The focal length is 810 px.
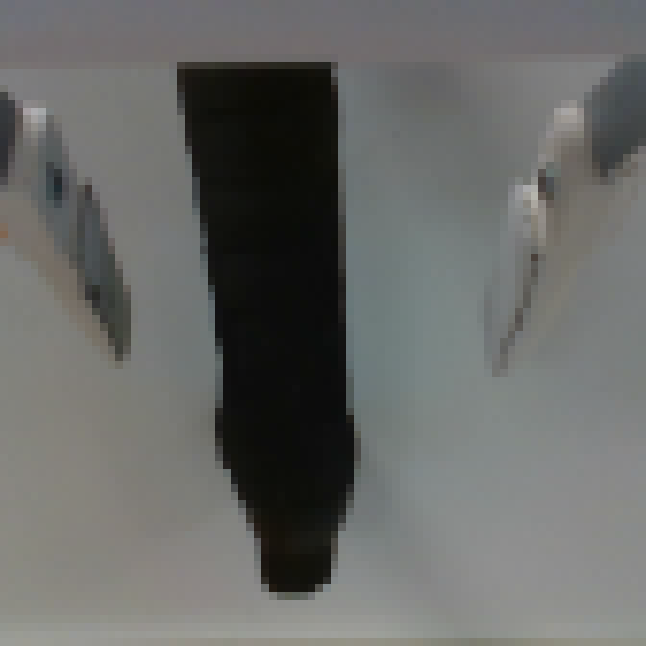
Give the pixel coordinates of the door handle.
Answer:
[273, 273]

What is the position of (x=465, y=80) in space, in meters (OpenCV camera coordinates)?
(0.042, -0.076, 0.253)

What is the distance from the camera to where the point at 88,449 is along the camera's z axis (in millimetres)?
280

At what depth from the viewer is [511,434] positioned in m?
0.28

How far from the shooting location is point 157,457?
28.1cm

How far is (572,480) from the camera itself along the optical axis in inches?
11.15

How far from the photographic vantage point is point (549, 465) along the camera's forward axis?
0.28 metres

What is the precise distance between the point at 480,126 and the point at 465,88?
0.042 ft

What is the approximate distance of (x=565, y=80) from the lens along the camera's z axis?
249 mm

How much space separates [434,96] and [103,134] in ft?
0.34

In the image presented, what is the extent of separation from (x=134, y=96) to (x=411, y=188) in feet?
0.30

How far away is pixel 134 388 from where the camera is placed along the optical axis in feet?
0.89

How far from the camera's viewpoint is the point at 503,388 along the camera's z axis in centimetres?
27.1

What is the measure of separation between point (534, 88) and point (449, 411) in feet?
0.36

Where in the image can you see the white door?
(426, 503)

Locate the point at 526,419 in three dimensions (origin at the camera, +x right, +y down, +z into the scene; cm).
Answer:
(6.6, 3.2, 27.3)
